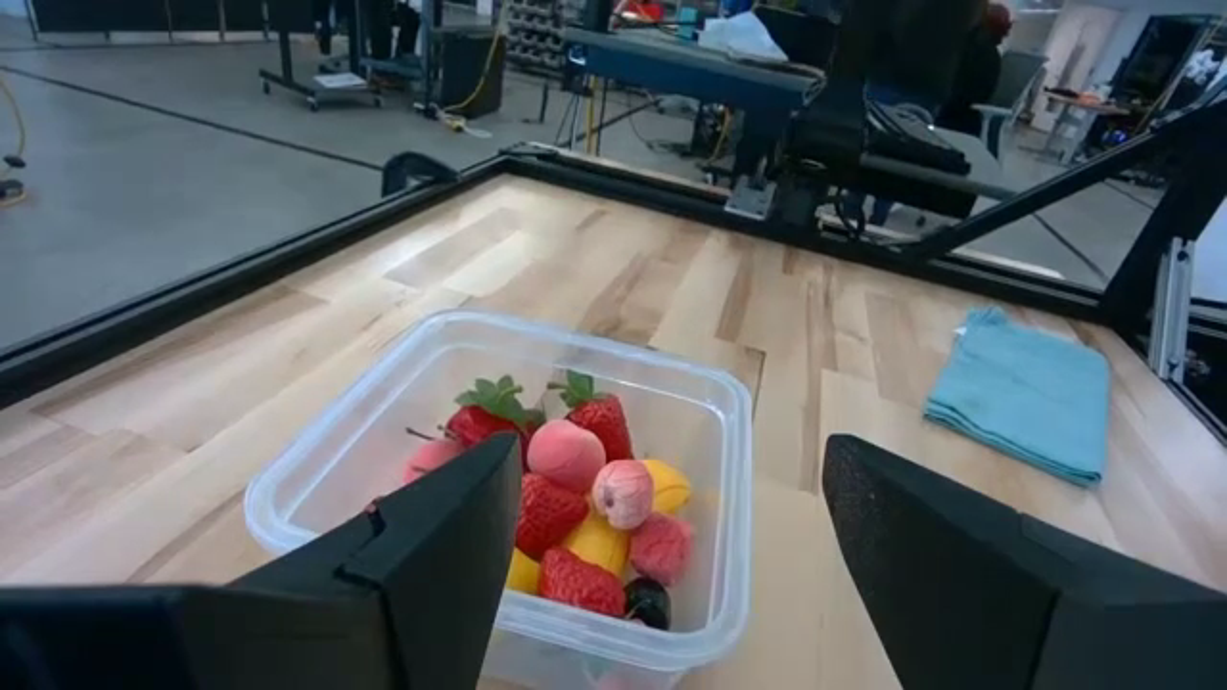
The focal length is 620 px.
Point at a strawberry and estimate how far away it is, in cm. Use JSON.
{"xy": [599, 414], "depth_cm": 32.1}
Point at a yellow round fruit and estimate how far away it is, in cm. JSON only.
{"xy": [671, 485], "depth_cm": 31.8}
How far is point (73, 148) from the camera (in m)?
2.879
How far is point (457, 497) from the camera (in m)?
0.078
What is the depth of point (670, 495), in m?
0.315
